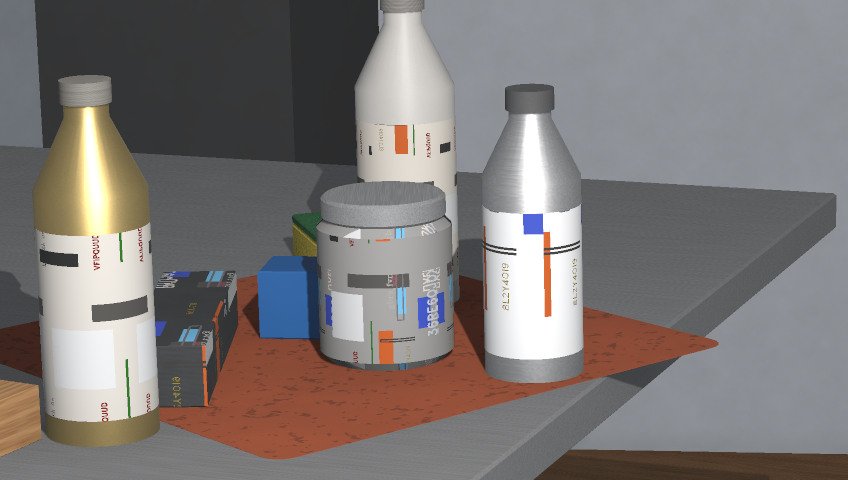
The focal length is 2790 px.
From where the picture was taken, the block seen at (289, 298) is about 1.81 meters away.
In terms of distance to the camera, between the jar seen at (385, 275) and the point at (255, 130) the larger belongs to the point at (255, 130).
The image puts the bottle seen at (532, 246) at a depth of 1.68 meters.
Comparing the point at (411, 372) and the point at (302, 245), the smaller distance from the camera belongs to the point at (411, 372).
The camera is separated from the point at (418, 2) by 1.86 meters.
